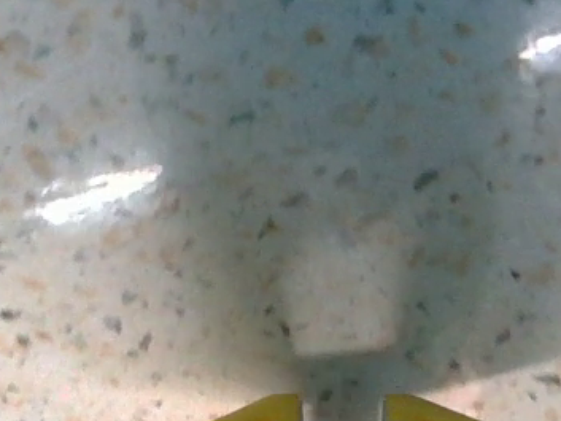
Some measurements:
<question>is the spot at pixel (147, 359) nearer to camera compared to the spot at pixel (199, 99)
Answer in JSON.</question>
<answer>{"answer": false}</answer>
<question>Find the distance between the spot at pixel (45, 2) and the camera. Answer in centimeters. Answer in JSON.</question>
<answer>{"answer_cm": 6.2}</answer>
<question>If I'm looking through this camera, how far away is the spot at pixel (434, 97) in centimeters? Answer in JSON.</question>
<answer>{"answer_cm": 6.6}</answer>
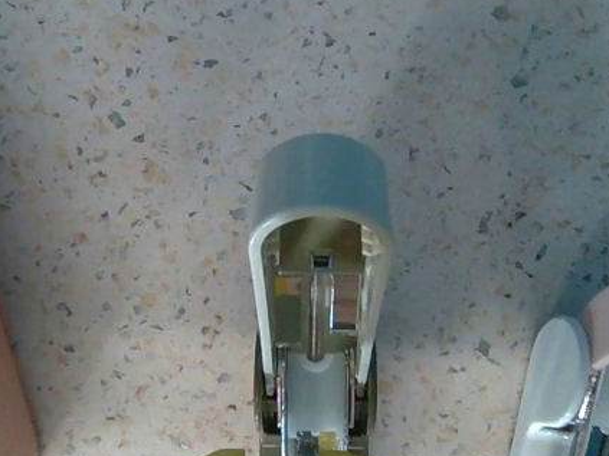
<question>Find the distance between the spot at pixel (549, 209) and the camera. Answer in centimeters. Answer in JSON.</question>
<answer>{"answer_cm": 14.6}</answer>
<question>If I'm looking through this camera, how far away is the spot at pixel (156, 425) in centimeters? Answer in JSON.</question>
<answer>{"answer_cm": 14.5}</answer>
